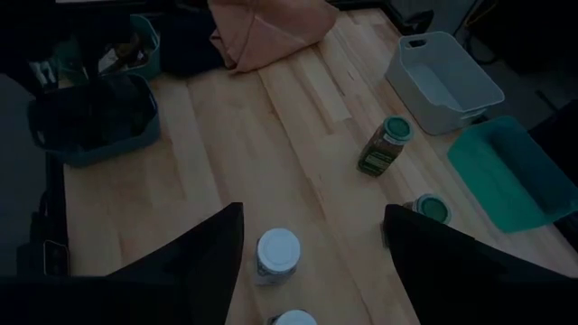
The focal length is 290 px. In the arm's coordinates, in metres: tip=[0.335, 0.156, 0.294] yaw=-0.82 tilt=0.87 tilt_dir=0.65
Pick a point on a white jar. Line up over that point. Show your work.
White jar: at (277, 253)
Spot straight below the gripper: (272, 293)
Offset right in the picture ≈ -0.002 m
Offset up in the picture ≈ 0.029 m
Picture right, in the arm's axes = (cos(yaw), sin(yaw)) = (cos(-0.82), sin(-0.82)) = (0.682, -0.731)
Picture up, in the arm's axes = (-sin(yaw), cos(yaw)) = (0.731, 0.682)
Move = offset right · picture right + offset up · picture up = -0.002 · (0.682, -0.731) + 0.029 · (0.731, 0.682) = (0.020, 0.021) m
New position = tip + move = (0.335, 0.156) + (0.020, 0.021) = (0.355, 0.177) m
Length of the move = √(0.020² + 0.021²) = 0.029 m
Lined up already (within 0.02 m)? 0.029 ≥ 0.02, so no
